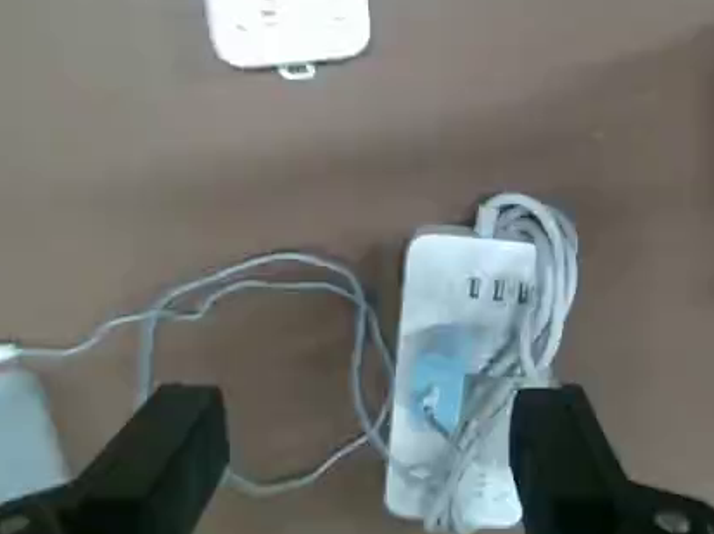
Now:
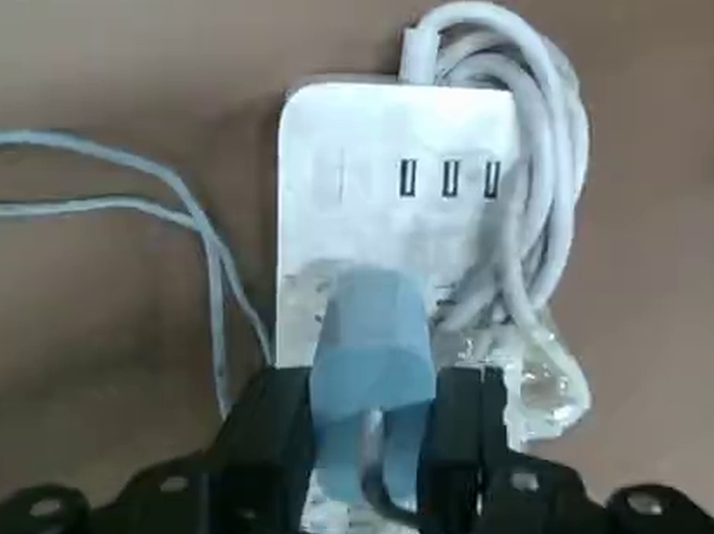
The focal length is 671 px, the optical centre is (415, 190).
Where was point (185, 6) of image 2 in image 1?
[365, 186]
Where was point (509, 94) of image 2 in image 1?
[534, 245]
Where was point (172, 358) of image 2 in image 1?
[336, 373]
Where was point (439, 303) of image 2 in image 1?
[487, 360]
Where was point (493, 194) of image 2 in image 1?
[523, 301]
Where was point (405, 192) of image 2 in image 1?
[472, 295]
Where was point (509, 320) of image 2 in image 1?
[523, 374]
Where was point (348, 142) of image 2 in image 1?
[443, 266]
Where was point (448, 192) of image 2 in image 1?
[497, 297]
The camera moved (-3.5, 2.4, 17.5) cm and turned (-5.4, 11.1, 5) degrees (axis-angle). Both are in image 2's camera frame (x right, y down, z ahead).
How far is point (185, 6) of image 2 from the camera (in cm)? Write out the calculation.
Match in image 1: (365, 186)
Lens distortion: small
Corrected for the turn = (365, 186) rotated by (5.4, -11.1, -5) degrees = (227, 132)
Parallax in y = 132 - 6 = 126 px
Pixels from centre = 132 - 190 = -58 px
Depth = (focal length * move down - pixels from centre * move ahead) / parallax = (671 * 2.4 - (-58) * 17.5) / 126 = (1610.4 - (-1015)) / 126 = 2625.4 / 126 = 20.8 cm
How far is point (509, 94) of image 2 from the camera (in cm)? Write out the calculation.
Match in image 1: (534, 245)
Lens distortion: small
Corrected for the turn = (534, 245) rotated by (5.4, -11.1, -5) degrees = (404, 176)
Parallax in x = 404 - 509 = -105 px
Pixels from centre = 404 - 415 = -11 px
Depth = (focal length * move right - pixels from centre * move ahead) / parallax = (671 * (-3.5) - (-11) * 17.5) / (-105) = (-2348.5 - (-192.5)) / (-105) = -2156 / (-105) = 20.5 cm
